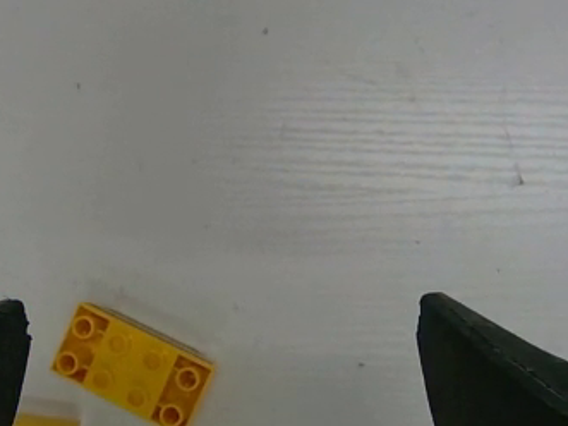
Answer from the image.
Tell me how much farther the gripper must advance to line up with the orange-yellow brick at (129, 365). 5.2 centimeters
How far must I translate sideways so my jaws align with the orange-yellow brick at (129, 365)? Left 4.1 centimeters
